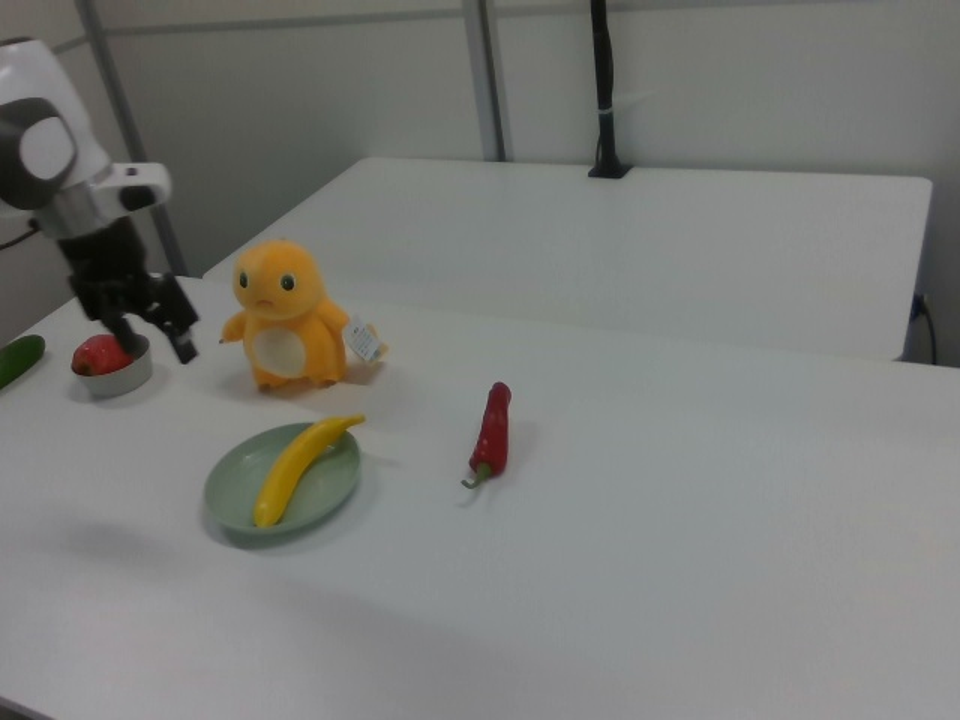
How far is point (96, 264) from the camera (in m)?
0.90
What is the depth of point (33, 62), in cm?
80.3
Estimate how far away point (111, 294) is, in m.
0.95
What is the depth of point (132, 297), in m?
0.94
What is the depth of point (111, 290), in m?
0.95
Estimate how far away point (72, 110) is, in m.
0.84
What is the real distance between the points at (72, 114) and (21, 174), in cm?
10.9
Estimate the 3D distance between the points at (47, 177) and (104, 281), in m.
0.15
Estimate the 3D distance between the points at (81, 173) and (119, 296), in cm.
13.7
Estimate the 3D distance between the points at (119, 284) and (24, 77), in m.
0.22
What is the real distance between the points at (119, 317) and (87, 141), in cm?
21.8
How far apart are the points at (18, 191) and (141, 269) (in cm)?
17.9
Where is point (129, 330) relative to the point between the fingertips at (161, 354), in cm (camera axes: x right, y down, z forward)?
-4.0, -2.7, 1.3
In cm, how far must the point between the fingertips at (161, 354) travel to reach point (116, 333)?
5.4
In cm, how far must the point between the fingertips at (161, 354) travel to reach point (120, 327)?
5.5
